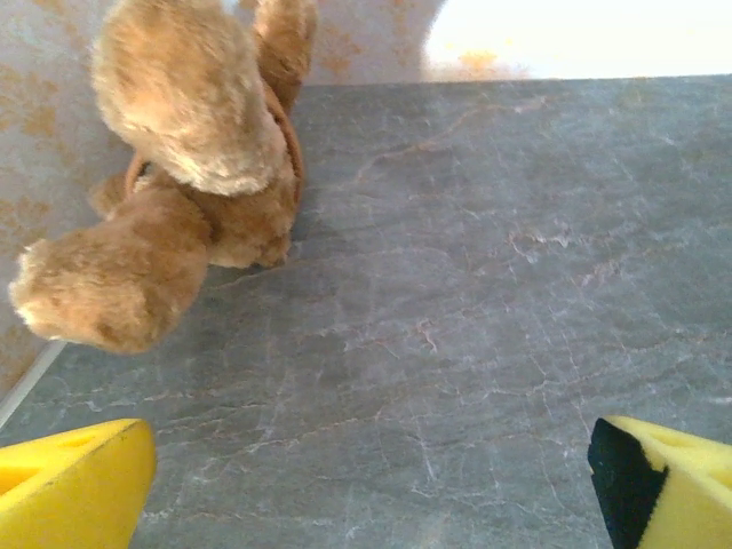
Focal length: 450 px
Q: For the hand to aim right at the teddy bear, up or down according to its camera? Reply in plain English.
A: The gripper should go up.
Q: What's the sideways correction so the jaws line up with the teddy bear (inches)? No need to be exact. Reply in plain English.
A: About 2 inches left, I think.
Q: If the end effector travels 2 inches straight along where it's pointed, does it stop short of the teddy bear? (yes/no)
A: yes
